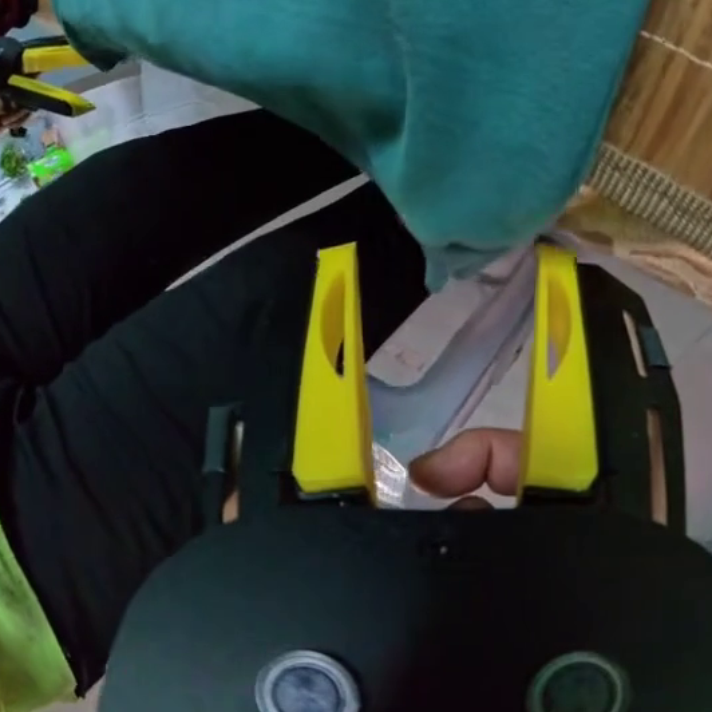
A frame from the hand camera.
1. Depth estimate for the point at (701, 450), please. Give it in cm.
73.8
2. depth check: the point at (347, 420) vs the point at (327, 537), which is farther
point at (347, 420)
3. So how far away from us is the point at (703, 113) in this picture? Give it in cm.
4.9
